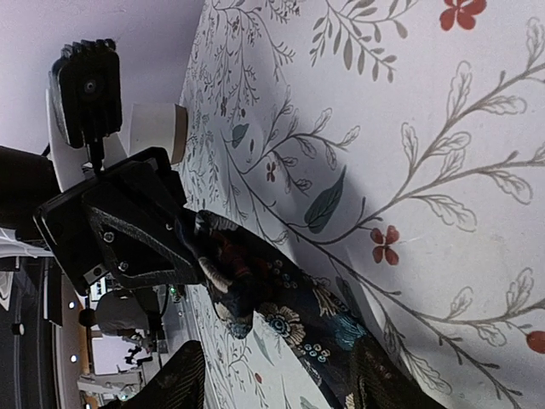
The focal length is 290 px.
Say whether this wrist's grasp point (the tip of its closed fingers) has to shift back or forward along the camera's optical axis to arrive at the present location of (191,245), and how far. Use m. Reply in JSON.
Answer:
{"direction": "forward", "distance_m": 0.018}

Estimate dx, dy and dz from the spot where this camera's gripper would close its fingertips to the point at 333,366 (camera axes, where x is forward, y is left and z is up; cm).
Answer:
(0.0, -2.0, -0.8)

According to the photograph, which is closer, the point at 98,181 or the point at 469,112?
the point at 469,112

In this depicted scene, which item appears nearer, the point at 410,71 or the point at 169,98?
the point at 410,71

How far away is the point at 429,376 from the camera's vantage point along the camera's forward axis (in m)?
0.070

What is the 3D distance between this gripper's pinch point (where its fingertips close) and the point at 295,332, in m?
0.010

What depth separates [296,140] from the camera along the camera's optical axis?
0.457ft

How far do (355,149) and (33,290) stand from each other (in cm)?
550.5

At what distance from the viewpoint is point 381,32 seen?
0.087 metres

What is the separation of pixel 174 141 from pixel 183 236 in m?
0.298

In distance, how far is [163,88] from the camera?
19.33 inches

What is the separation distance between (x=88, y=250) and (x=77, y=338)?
4476 millimetres

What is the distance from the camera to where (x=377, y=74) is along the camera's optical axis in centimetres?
9.1

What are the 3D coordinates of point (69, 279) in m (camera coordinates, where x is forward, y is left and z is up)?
(0.143, 0.125, -0.047)

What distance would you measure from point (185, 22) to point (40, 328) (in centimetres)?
483.7

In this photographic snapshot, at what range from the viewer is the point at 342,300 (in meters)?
0.109

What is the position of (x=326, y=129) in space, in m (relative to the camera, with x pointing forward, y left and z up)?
(0.119, -0.022, 0.030)

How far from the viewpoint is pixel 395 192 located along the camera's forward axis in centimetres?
8.7

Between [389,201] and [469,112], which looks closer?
[469,112]

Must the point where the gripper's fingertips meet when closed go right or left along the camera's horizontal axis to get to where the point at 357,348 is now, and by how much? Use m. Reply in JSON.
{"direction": "right", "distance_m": 0.027}

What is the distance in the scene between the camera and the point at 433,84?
0.072 m

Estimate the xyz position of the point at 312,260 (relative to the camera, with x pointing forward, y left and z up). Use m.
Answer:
(0.128, -0.017, -0.026)

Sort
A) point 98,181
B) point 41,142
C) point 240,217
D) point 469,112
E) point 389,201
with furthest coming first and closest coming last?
point 41,142 → point 240,217 → point 98,181 → point 389,201 → point 469,112

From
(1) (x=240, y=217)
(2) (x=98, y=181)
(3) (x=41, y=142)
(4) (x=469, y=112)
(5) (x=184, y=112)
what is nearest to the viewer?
(4) (x=469, y=112)

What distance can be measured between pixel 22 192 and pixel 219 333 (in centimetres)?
21.6

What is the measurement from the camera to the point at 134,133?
350mm

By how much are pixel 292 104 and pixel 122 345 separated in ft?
11.452
